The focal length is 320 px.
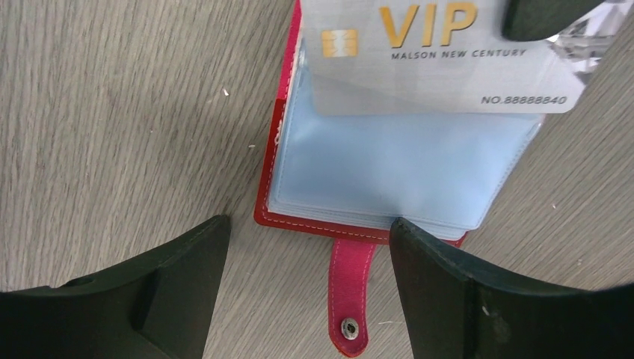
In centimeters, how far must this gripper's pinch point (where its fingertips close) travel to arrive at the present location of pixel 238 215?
3.2

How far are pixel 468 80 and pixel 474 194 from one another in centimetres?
5.4

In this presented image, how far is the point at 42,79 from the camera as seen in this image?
0.381ft

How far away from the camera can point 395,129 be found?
12.1 cm

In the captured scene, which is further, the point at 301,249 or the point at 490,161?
the point at 301,249

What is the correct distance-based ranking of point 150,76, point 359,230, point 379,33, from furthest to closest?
point 359,230, point 150,76, point 379,33

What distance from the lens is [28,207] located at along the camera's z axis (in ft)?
0.463

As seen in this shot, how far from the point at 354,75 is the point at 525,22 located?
0.157 ft

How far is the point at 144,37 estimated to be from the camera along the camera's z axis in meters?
0.111

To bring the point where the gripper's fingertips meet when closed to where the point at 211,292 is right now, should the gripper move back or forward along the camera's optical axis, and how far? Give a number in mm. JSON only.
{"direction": "back", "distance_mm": 25}

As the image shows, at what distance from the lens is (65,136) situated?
0.127m

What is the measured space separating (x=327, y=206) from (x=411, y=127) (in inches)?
1.82

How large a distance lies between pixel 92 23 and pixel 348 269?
0.458ft

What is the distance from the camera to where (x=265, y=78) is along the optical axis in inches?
4.75

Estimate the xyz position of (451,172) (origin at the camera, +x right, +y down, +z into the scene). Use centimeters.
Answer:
(5.7, -0.5, 13.3)

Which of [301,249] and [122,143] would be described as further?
[301,249]

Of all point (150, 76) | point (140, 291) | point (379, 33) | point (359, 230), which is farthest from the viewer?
point (359, 230)

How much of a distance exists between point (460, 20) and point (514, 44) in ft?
0.061

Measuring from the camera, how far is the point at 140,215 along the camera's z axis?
0.482 ft

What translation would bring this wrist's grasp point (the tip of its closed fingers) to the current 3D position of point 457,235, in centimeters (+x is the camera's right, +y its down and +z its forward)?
(7.0, 0.6, 0.1)

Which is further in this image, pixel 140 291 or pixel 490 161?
pixel 490 161

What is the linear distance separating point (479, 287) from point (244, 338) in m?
0.162

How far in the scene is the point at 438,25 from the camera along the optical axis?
0.094 metres

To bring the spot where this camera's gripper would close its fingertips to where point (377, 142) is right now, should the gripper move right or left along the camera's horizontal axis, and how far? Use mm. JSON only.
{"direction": "right", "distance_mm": 27}

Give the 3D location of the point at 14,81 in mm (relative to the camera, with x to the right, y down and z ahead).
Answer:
(-108, -37, 116)

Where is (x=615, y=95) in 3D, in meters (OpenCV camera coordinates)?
(0.124, -0.036, 0.131)

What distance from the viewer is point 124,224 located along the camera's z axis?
149 millimetres
